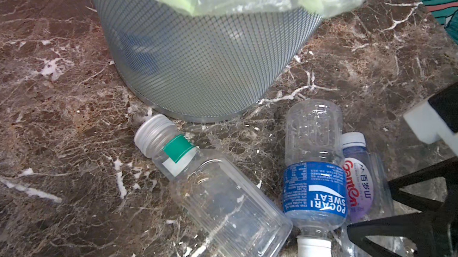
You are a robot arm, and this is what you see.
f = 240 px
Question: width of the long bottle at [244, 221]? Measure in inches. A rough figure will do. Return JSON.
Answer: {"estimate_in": 2}

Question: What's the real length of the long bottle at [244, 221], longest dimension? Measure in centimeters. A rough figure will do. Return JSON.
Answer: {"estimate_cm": 16}

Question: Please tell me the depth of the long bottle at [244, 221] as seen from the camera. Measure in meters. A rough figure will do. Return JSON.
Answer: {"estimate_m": 0.20}

